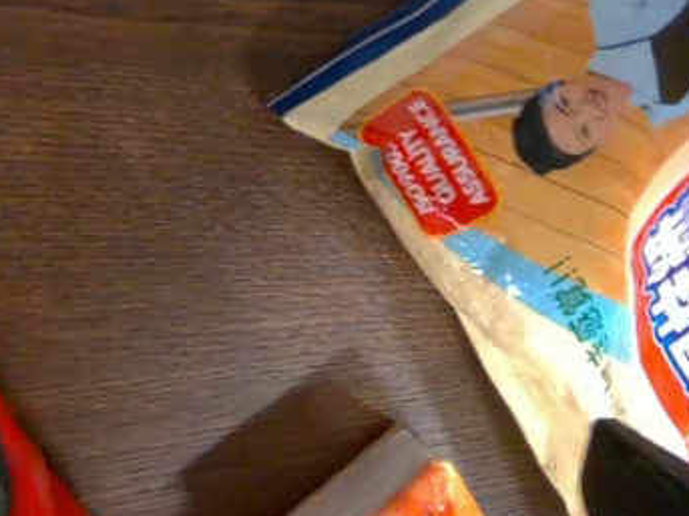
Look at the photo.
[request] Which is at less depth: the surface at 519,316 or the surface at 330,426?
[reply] The surface at 519,316
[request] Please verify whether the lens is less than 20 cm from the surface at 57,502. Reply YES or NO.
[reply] YES
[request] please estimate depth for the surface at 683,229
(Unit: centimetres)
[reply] 16.1 cm
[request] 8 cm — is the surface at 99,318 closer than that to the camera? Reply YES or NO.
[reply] NO
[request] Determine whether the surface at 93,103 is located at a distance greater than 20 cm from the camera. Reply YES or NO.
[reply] NO
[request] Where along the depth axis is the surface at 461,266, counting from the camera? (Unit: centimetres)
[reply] 13.3 cm
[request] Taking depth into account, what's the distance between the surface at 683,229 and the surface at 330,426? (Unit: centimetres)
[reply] 9.8 cm
